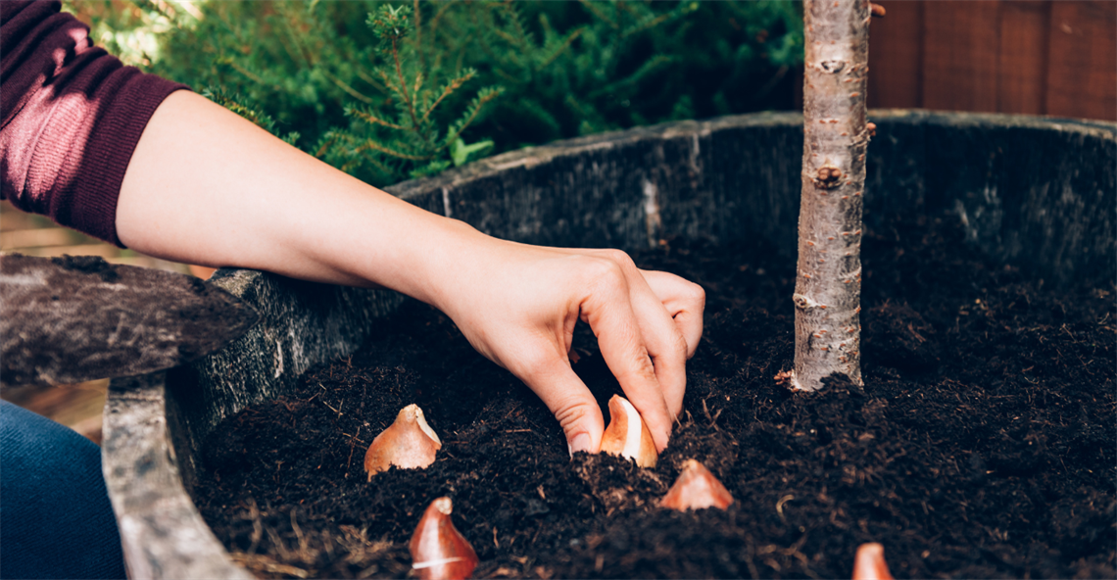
In this image, the depth of the ribbed cuff is roughly 376 millimetres.
